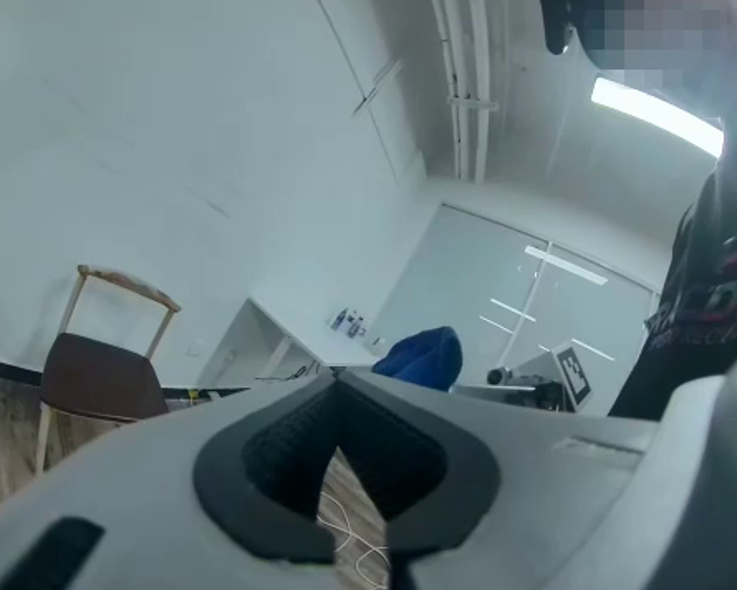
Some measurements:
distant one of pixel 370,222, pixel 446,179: pixel 446,179
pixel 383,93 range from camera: 140 cm
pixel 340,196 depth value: 157 cm
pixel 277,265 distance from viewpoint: 141 cm
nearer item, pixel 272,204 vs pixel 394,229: pixel 272,204
